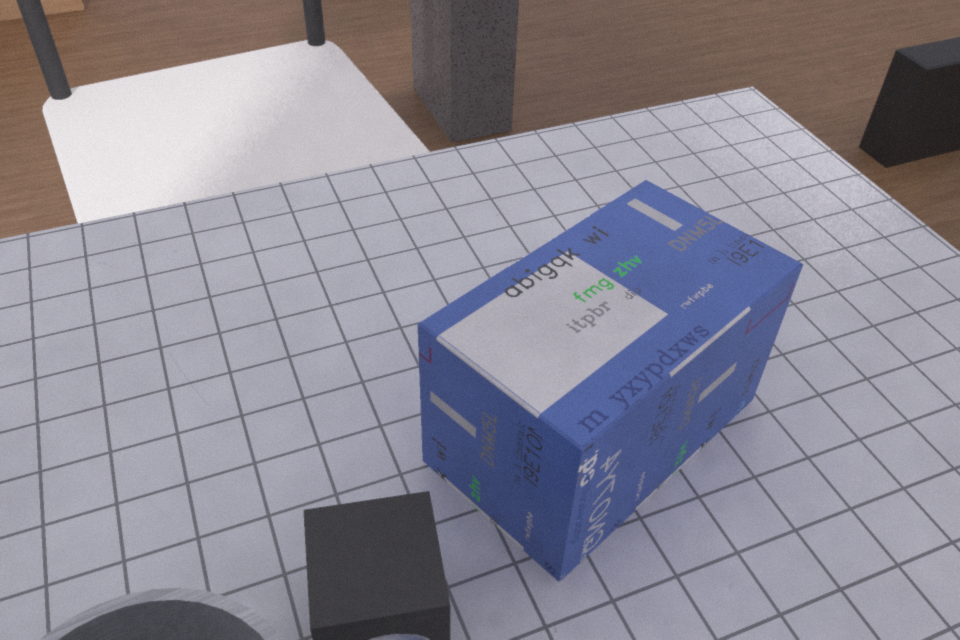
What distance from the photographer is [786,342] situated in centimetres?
38.6

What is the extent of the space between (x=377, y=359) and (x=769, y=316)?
16.3cm

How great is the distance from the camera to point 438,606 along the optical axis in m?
0.25

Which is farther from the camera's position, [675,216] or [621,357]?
[675,216]

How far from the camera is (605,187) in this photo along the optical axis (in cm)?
46.9

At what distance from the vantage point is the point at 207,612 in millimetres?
199

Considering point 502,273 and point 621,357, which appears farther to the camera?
point 502,273

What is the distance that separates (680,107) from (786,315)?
18.8 centimetres

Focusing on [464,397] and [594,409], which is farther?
[464,397]

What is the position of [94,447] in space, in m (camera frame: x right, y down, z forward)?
(-0.151, 0.050, 0.335)

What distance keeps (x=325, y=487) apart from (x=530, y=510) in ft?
0.28

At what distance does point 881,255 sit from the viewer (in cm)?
43.2

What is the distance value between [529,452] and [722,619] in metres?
0.09

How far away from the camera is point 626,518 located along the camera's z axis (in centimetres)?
31.6

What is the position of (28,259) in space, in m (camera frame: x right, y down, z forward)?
(-0.218, -0.029, 0.415)

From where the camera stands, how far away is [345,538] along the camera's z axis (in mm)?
263

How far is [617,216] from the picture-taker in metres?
0.33
